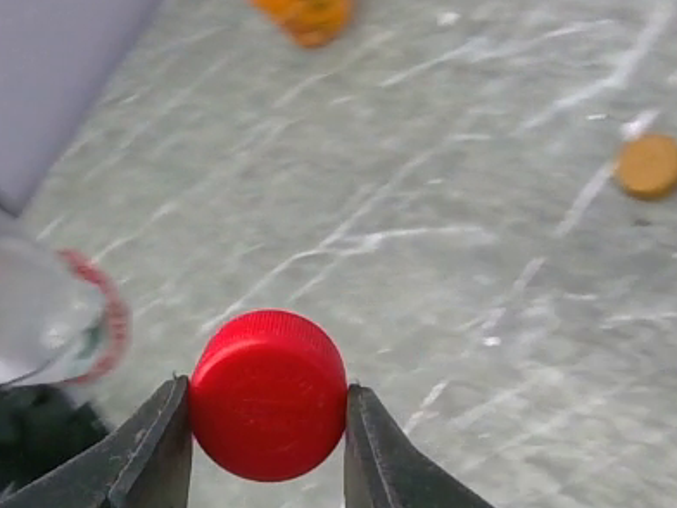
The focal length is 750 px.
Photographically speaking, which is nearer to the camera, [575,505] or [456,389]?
[575,505]

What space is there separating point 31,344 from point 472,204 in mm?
353

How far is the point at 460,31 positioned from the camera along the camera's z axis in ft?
1.91

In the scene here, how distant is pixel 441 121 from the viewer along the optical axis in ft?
1.85

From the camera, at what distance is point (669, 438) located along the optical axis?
1.375 feet

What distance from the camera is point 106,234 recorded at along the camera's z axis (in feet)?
2.34

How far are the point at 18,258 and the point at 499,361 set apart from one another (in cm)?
33.1

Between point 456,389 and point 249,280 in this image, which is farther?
point 249,280

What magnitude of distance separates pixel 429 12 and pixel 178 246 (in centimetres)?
28.5

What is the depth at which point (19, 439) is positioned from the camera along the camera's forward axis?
562 millimetres

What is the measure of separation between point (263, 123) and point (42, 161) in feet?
0.97

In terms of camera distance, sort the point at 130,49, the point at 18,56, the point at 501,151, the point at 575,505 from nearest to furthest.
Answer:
the point at 575,505
the point at 501,151
the point at 18,56
the point at 130,49

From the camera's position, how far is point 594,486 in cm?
42.9

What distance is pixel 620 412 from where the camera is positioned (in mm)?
436

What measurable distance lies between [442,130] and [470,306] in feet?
0.46

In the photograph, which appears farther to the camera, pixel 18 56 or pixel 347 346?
pixel 18 56

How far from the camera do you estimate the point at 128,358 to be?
0.65 m

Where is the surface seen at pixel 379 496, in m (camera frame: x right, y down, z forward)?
(0.005, 0.029, 0.087)

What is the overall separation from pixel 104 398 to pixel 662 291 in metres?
0.46

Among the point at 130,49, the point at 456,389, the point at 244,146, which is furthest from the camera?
the point at 130,49

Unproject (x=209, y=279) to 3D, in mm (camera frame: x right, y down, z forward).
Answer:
(-109, 22, 628)

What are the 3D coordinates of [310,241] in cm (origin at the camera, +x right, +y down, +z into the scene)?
(-2.3, -0.9, 58.9)

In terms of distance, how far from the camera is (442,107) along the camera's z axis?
56.9cm
